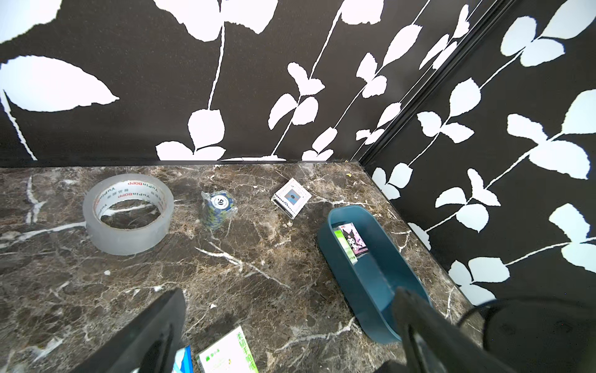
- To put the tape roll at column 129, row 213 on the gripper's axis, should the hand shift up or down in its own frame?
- The gripper should go down.
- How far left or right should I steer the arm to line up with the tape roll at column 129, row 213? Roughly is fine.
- From here, 10 inches left.
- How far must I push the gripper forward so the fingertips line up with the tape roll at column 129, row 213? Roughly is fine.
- Approximately 8 inches.
